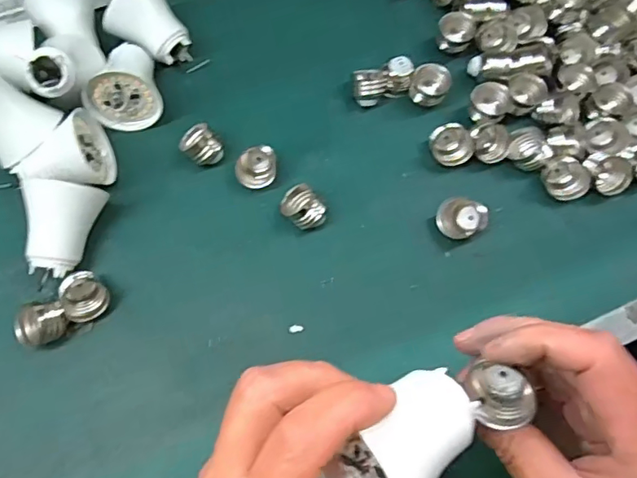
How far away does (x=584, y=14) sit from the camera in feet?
1.356

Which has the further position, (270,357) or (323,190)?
(323,190)

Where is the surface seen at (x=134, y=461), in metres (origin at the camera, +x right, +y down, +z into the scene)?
(-0.105, 0.126, 0.302)

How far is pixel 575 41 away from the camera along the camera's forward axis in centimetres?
42.4

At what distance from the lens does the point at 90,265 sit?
0.328m

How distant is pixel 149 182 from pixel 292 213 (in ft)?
0.339

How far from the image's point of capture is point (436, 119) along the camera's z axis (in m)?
0.395

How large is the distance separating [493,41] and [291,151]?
0.614 feet

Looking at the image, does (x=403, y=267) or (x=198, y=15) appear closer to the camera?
(x=403, y=267)

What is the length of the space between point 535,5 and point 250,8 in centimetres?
22.6

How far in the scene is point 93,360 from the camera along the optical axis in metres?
0.319

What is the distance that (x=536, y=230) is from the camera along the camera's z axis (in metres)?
0.381

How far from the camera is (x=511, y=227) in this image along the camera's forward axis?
1.236 ft

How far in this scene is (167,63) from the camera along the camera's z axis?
1.246 ft

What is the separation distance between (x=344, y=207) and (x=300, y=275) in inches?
2.29

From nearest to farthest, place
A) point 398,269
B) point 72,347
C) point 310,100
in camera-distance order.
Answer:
point 72,347
point 398,269
point 310,100

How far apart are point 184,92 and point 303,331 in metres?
0.200

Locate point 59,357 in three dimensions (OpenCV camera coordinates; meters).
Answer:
(-0.160, 0.073, 0.317)

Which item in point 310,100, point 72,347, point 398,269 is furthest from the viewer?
point 310,100

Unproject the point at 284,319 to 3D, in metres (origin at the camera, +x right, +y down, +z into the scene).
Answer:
(-0.022, 0.050, 0.337)

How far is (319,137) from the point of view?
39.0cm

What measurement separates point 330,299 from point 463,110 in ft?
0.569

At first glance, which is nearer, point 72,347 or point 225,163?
point 72,347
